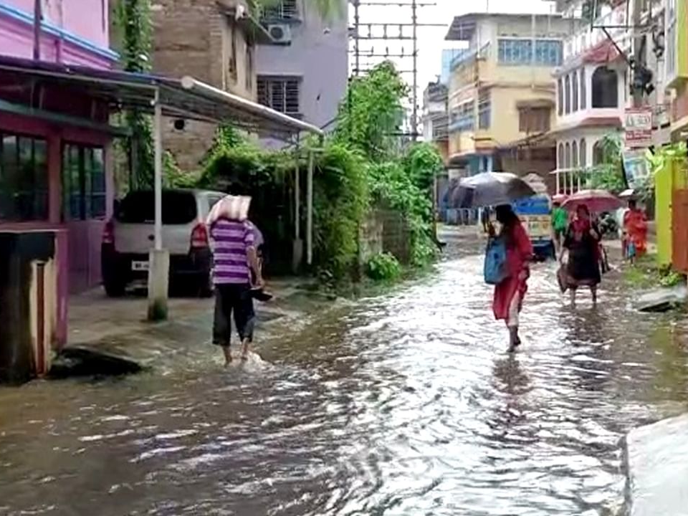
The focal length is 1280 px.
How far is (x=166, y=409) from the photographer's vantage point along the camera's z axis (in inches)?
440

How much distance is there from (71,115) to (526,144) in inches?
1919

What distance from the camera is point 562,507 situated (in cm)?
755

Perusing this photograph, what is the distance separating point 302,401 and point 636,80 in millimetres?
29935

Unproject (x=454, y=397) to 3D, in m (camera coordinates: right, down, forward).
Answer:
(1.00, 1.27, 11.65)

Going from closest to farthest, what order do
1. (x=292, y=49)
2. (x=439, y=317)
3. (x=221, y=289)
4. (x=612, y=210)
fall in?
(x=221, y=289), (x=439, y=317), (x=612, y=210), (x=292, y=49)

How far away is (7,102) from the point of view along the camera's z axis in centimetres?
1630

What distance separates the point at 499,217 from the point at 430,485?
7.16m

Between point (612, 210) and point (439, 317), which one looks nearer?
point (439, 317)

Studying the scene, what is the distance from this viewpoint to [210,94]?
16818 millimetres

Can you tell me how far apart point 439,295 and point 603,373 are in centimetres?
1118

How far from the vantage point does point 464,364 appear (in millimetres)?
13899

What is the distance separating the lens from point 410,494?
7876 mm

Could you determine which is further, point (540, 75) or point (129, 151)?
point (540, 75)

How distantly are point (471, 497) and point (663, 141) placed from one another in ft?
66.8

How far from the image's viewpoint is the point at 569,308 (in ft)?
68.3

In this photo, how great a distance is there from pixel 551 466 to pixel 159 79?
8524mm

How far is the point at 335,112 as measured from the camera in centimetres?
4095

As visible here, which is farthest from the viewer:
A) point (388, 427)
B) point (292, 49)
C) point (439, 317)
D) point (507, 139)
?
point (507, 139)

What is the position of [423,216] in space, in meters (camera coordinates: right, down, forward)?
(2.33, -1.22, 37.27)

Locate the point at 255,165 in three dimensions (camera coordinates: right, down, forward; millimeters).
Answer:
(-1734, -1804, 25147)

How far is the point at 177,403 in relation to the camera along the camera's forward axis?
1148cm

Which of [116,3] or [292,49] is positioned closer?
[116,3]
